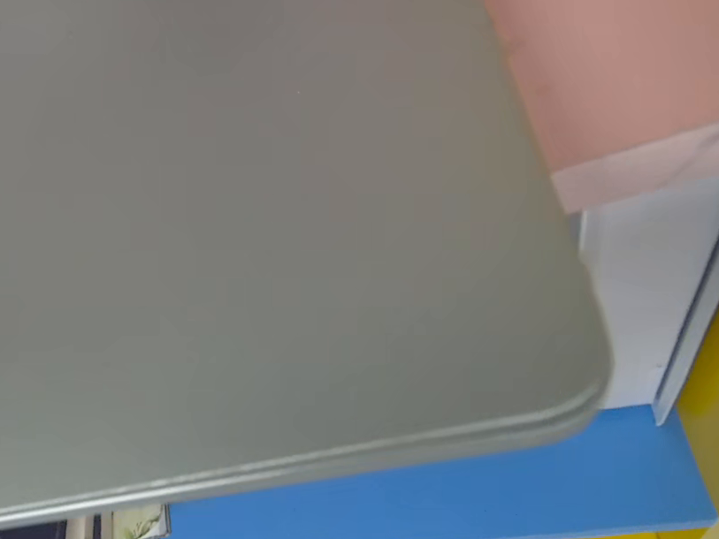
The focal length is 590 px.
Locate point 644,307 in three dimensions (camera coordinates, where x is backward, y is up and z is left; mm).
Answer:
(-259, -16, -99)

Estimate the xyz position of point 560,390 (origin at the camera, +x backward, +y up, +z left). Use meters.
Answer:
(-0.083, -0.015, -0.024)

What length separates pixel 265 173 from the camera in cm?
11.6

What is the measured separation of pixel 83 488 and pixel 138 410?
0.051ft

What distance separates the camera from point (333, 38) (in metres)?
0.130

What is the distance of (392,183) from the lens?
0.351 feet

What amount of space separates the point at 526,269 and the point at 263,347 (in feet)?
0.128

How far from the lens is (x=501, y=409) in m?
0.083

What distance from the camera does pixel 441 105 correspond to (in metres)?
0.113

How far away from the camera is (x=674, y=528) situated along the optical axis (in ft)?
1.091

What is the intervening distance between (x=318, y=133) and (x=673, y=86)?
2.26 inches

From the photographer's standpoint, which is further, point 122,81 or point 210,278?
point 122,81

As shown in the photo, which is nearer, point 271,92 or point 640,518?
point 271,92

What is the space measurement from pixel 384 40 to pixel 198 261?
0.175 feet

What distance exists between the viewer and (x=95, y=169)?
131mm

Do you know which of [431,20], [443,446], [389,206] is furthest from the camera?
[431,20]

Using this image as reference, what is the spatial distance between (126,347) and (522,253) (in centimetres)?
6.6

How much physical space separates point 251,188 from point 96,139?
0.050 metres

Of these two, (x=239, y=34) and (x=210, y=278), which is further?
(x=239, y=34)

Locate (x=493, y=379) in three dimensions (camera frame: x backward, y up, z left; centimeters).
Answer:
(-8.6, -1.4, -1.6)

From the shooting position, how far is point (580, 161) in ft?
0.387

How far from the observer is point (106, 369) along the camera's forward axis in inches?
3.99

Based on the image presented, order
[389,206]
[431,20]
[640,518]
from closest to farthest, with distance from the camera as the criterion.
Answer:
[389,206], [431,20], [640,518]
